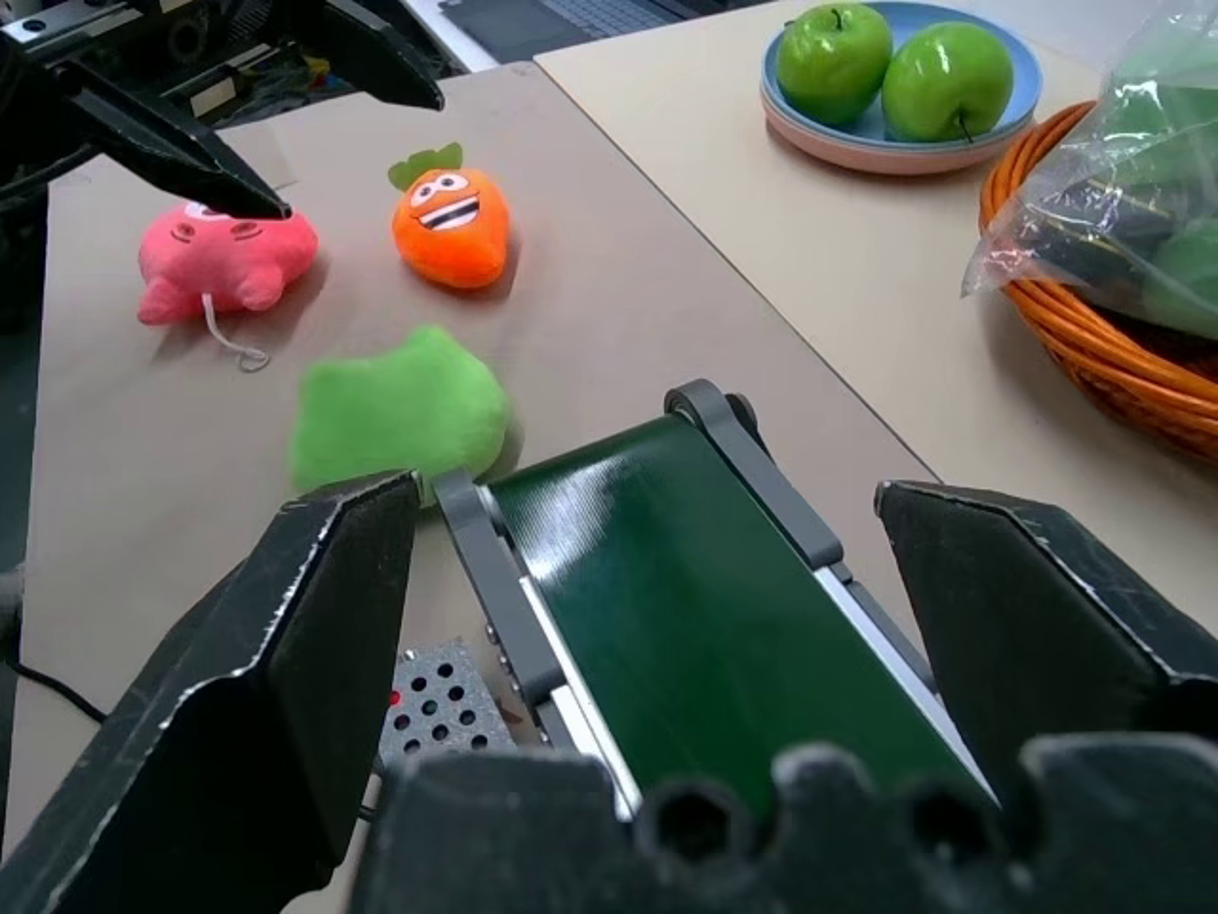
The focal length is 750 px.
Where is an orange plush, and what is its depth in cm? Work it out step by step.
Pixel: (450, 218)
Endpoints: (392, 219), (508, 215)
Size in the image = sqrt((508 - 392)**2 + (219 - 215)**2) = 116 px
Actual size ~ 6.8 cm
Depth = focal length * actual size / size in the image = 750 * 6.8 / 116 = 44.0 cm
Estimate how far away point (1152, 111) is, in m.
0.300
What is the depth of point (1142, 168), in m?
0.305
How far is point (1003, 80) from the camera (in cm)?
45.7
